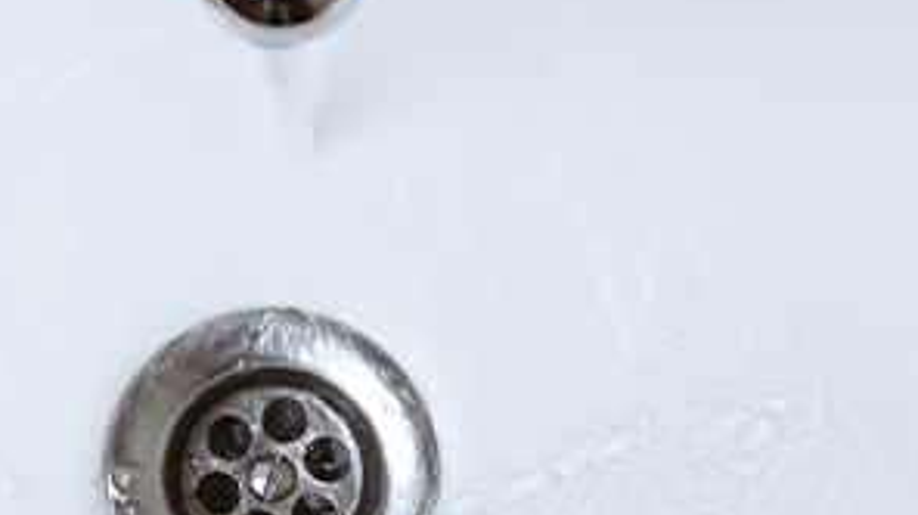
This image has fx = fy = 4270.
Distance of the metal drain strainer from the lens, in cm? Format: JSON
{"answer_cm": 81.1}
